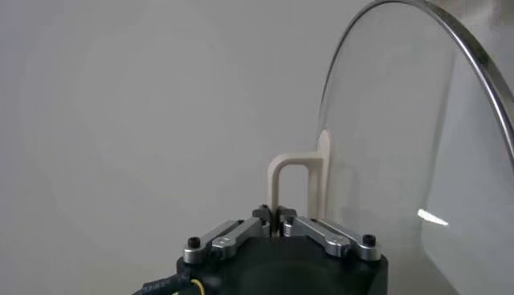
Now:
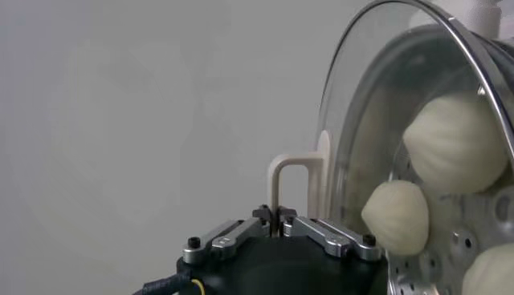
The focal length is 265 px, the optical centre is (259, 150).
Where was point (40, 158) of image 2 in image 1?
out of view
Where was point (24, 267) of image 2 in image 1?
[67, 97]
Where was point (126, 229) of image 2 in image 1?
[157, 48]
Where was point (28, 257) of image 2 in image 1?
[69, 87]
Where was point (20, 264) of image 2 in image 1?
[63, 95]
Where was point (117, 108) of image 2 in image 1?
out of view
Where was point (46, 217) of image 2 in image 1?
[78, 44]
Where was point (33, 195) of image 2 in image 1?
[60, 20]
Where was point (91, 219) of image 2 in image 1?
[120, 41]
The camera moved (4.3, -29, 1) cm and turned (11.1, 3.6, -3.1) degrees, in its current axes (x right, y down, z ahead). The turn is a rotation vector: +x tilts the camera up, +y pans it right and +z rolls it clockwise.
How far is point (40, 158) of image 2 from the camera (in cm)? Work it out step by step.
Match in image 1: out of view, so can't triangulate
Estimated depth ~ 56.5 cm
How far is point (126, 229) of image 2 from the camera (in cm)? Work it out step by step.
Match in image 1: (157, 48)
Lens distortion: small
Corrected for the turn = (157, 48) rotated by (-11.1, -3.6, 3.1) degrees = (148, 96)
Shift in y = 96 - 229 = -133 px
Pixels from centre = 96 - 150 = -54 px
Depth = (focal length * move down - pixels from centre * move ahead) / shift = (265 * (-29) - (-54) * 1) / (-133) = (-7685 - (-54)) / (-133) = -7631 / (-133) = 57.4 cm
